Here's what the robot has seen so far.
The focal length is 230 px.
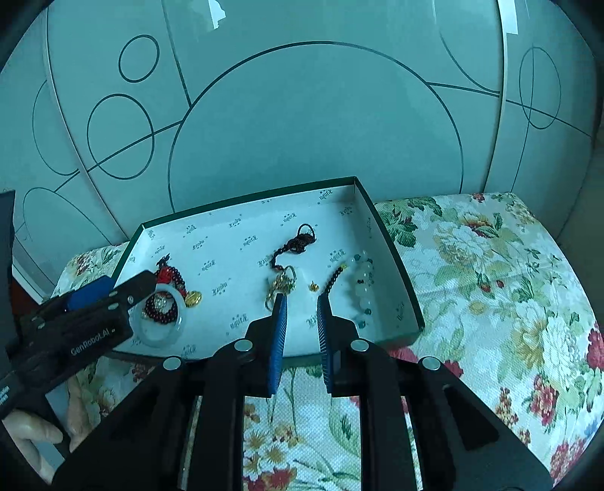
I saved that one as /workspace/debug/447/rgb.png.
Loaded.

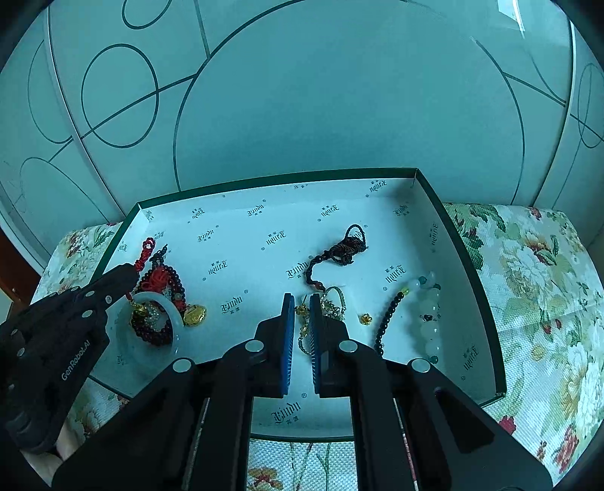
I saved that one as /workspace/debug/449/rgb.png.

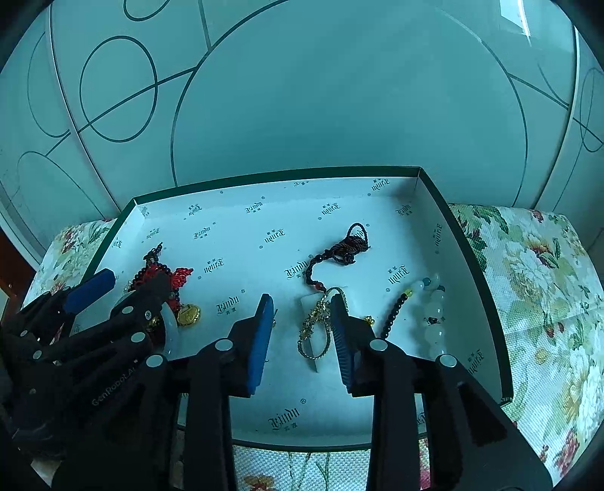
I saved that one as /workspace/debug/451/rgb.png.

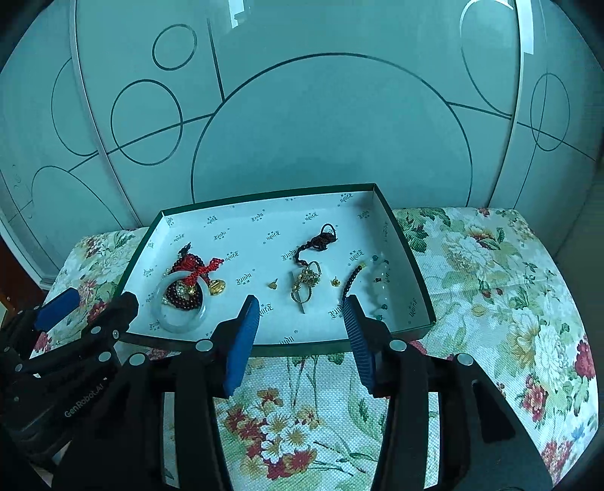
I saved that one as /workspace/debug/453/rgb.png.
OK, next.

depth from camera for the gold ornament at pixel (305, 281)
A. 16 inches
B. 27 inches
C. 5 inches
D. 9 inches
D. 9 inches
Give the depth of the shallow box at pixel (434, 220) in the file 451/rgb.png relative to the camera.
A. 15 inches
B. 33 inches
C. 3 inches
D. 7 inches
D. 7 inches
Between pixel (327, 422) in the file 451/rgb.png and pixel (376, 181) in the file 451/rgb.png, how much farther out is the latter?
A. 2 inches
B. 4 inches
B. 4 inches
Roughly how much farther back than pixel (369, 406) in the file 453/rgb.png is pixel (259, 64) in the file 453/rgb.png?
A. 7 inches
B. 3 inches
B. 3 inches
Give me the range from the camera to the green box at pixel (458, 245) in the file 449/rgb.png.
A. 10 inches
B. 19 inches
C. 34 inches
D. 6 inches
D. 6 inches
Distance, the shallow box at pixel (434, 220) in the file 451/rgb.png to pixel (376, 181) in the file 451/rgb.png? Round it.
3 inches.
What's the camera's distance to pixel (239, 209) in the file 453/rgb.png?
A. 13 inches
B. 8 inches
A. 13 inches
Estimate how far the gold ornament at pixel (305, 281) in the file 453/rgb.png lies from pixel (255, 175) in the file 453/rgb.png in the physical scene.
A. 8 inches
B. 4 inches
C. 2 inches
A. 8 inches
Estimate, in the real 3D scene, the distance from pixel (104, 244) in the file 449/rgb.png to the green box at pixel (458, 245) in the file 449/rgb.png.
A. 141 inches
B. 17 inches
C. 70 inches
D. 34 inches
B. 17 inches
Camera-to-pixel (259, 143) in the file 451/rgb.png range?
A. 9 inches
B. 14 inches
A. 9 inches
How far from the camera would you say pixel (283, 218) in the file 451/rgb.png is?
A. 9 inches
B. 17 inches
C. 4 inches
A. 9 inches
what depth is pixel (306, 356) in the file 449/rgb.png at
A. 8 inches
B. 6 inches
B. 6 inches
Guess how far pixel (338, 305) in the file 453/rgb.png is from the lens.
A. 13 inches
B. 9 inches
B. 9 inches
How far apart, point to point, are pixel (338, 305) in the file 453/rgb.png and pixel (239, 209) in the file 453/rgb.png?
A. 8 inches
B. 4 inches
A. 8 inches
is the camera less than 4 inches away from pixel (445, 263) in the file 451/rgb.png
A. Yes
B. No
B. No
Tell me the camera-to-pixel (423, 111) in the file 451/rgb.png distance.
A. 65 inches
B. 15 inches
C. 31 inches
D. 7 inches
D. 7 inches
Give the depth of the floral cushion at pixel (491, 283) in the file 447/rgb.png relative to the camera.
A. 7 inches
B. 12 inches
A. 7 inches
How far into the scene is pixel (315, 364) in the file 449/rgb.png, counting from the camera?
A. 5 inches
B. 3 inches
B. 3 inches
